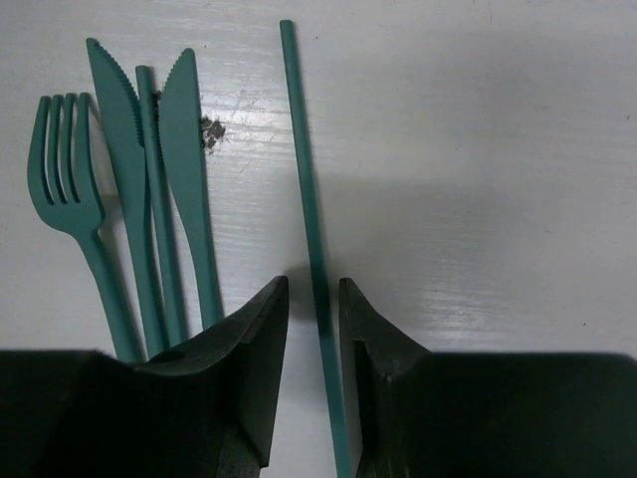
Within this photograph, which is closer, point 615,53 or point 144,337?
point 615,53

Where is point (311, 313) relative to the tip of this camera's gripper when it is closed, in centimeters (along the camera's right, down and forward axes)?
(-0.1, 1.1, 0.4)

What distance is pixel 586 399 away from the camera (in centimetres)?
3.1

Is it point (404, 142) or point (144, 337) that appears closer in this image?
point (404, 142)

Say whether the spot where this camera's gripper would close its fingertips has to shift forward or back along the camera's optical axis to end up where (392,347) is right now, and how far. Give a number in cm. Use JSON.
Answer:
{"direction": "back", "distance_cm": 6.8}

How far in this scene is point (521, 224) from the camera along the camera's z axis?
141 millimetres

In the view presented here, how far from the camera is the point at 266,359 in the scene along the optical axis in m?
0.104

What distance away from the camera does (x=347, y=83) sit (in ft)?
0.425

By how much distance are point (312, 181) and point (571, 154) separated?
0.297 feet

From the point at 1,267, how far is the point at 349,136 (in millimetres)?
145

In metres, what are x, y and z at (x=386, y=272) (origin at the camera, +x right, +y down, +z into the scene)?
(0.022, 0.014, 0.148)

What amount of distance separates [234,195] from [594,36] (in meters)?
0.130

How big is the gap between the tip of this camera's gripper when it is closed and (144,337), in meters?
0.072

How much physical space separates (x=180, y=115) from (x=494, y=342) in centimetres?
14.5

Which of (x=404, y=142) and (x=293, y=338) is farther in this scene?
(x=293, y=338)

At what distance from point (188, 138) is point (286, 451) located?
0.454 feet

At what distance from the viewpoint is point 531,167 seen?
0.444 feet

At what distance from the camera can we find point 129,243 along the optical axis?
0.146 m

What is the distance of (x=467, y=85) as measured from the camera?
12.9cm

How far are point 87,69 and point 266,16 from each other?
6.4cm

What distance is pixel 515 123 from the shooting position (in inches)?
5.17

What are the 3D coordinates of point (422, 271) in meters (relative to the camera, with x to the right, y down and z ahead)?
(0.036, 0.013, 0.147)

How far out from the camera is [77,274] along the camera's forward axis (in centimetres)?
15.2

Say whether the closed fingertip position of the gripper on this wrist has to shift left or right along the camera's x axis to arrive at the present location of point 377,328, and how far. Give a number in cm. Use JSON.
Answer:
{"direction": "right", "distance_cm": 1.8}

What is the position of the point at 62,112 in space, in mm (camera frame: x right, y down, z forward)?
(-92, -43, 134)
